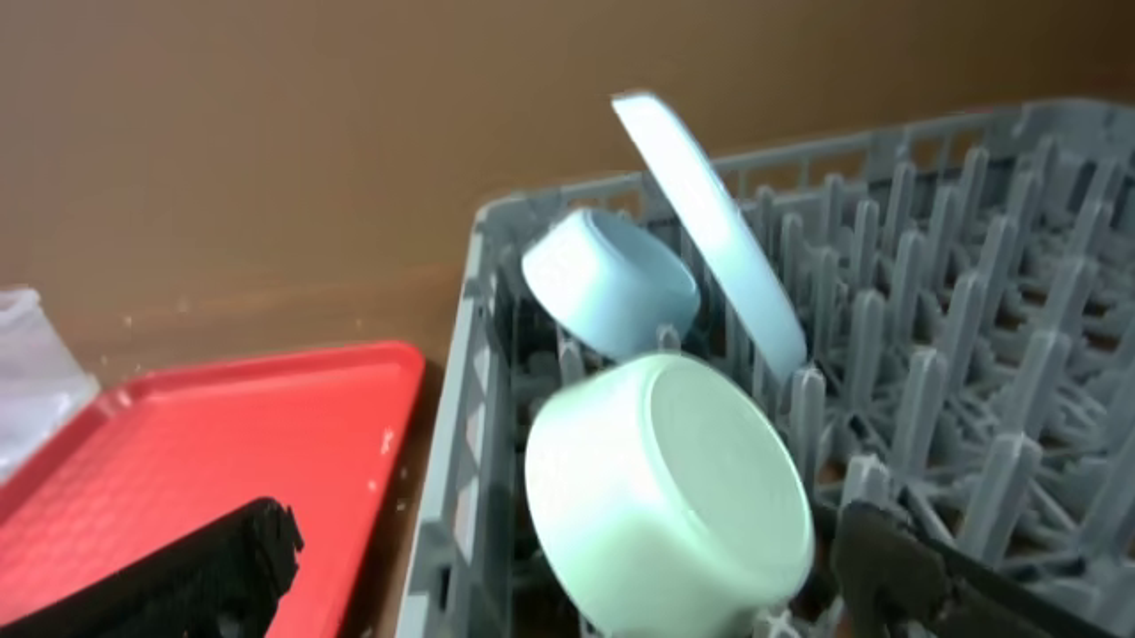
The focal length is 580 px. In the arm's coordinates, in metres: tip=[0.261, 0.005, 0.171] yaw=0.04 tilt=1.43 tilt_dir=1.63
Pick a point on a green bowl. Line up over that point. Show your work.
Green bowl: at (665, 486)
Going straight down, the gripper lands: below the picture
Error right in the picture ≈ 0.023 m
Error up in the picture ≈ 0.062 m
Picture right, in the arm's axes = (cos(yaw), sin(yaw)) = (cos(0.04), sin(0.04)) = (0.999, 0.040)
Picture up, in the arm's axes = (-sin(yaw), cos(yaw)) = (-0.040, 0.999)
Move = error right × picture right + error up × picture up = 0.023 × (0.999, 0.040) + 0.062 × (-0.040, 0.999) = (0.020, 0.063) m
Target = tip + move = (0.261, 0.005) + (0.020, 0.063) = (0.281, 0.068) m
Length of the move = √(0.020² + 0.063²) = 0.066 m
Lined up before moving (within 0.02 m)? 0.066 ≥ 0.02, so no
